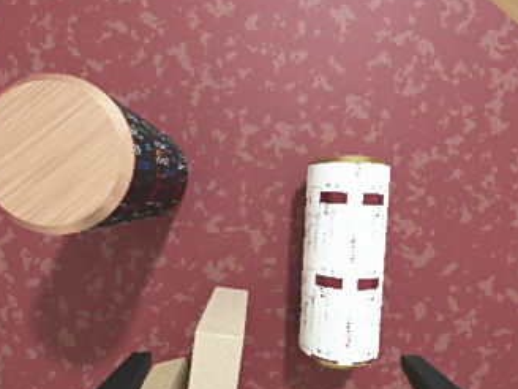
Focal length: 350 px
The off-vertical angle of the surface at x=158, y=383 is 0°.
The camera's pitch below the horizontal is 89°.
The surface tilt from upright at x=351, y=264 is 88°.
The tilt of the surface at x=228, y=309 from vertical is 0°.
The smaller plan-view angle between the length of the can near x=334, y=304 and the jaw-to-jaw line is 89°.
